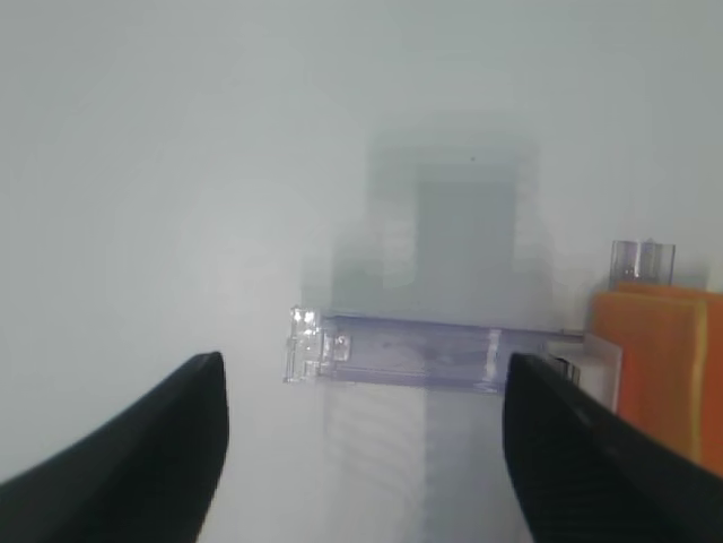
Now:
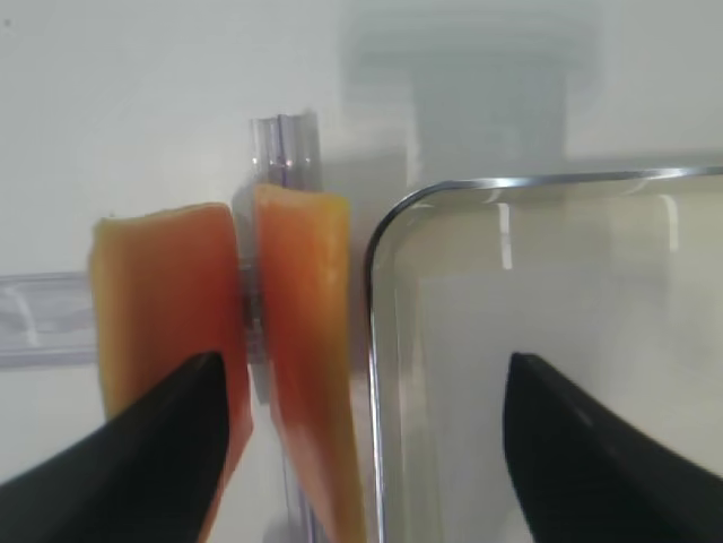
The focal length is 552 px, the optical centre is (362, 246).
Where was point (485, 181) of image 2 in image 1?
out of view
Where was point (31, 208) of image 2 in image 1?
[452, 276]
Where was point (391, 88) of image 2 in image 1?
[701, 232]
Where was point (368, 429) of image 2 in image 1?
hidden
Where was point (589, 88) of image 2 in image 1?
out of view
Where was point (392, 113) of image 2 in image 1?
[700, 247]
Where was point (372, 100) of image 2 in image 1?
[688, 237]
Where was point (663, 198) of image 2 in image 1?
out of view
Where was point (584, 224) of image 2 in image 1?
out of view
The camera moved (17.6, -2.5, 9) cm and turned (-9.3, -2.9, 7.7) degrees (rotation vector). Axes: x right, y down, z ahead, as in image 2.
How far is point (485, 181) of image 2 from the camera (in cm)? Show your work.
Match in image 1: out of view, so can't triangulate
Depth by eye ≈ 19.1 cm
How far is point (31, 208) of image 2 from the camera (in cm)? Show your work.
Match in image 1: (452, 276)
Lens distortion: small
Without the rotation = (452, 276) rotated by (9.3, 2.9, -7.7) degrees = (479, 172)
Shift in x = 479 − 31 = 448 px
Pixels from centre = 479 − 362 = 117 px
Depth = (focal length × move right − pixels from centre × move ahead) / shift = (552 × 17.6 − 117 × 9) / 448 = (9715.2 − 1053) / 448 = 8662.2 / 448 = 19.3 cm
